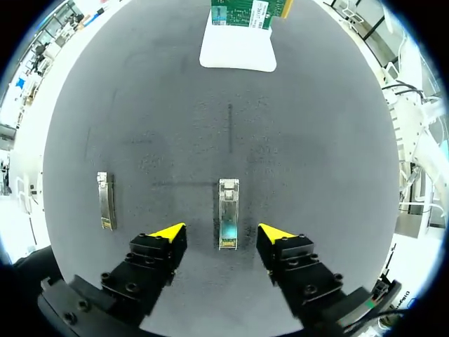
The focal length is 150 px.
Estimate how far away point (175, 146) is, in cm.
11.7
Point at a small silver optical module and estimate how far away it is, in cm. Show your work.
Location: (229, 214)
Opposite edges: (219, 214), (238, 214)
Size in pixels = 238 - 219 = 19 px
True size ≈ 1.5 cm
Depth = focal length * true size / size in pixels = 150 * 1.5 / 19 = 11.8 cm
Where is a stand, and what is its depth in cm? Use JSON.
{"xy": [238, 51], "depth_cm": 12.0}
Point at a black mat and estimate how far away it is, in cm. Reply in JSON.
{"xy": [231, 126], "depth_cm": 11.9}
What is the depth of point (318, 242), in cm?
11.4
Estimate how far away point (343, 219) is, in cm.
11.6
